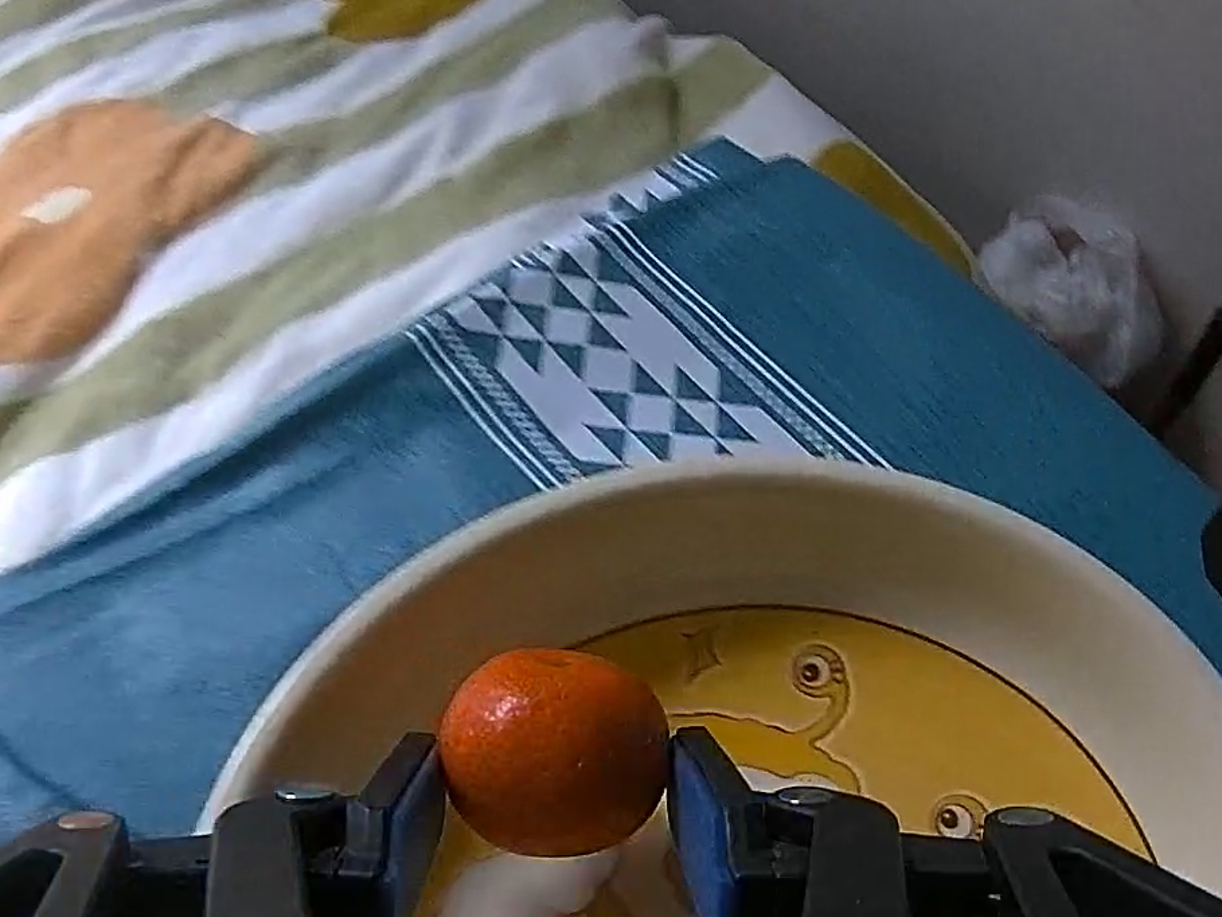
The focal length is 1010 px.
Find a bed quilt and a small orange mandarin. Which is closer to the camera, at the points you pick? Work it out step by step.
Bed quilt: pixel (106, 163), depth ≈ 65.5 cm
Small orange mandarin: pixel (553, 771), depth ≈ 13.4 cm
Comparison: 13.4 < 65.5
Answer: small orange mandarin
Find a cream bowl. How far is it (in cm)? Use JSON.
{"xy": [846, 526], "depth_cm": 19.9}
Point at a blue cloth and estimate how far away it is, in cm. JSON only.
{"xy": [846, 297], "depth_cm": 26.6}
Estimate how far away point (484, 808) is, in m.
0.137
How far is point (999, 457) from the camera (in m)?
0.233
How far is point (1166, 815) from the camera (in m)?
0.169
